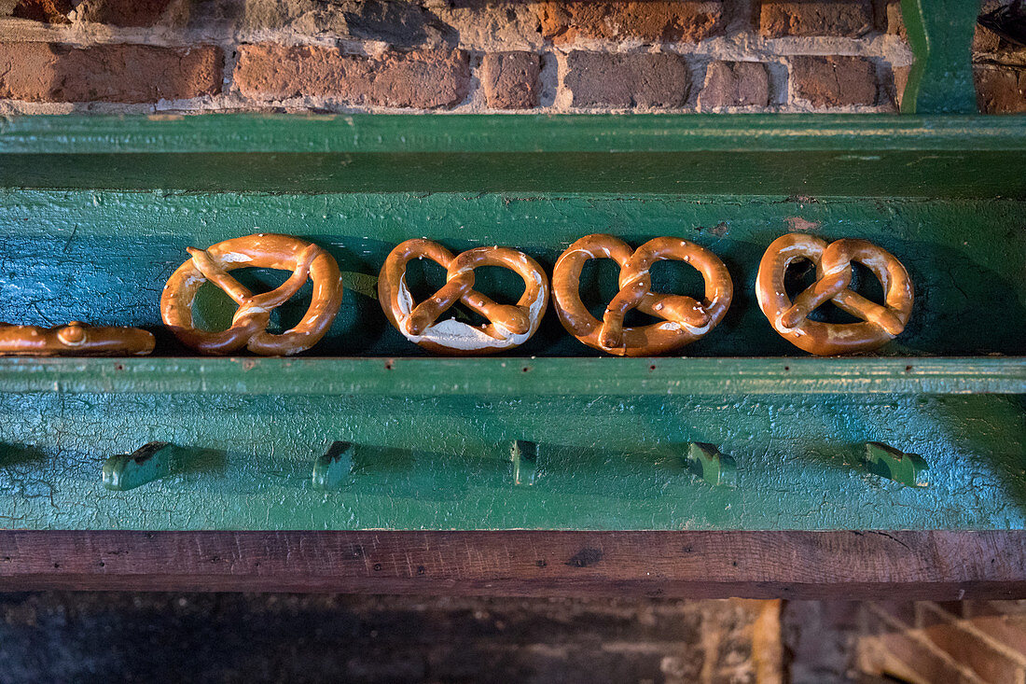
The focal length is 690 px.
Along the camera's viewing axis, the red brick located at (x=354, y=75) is 60.7 cm out.
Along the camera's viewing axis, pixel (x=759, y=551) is 68.7 cm out.
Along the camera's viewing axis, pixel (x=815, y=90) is 61.6 cm out.
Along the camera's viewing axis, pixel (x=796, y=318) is 54.3 cm out.
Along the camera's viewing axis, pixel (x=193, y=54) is 60.3 cm out.
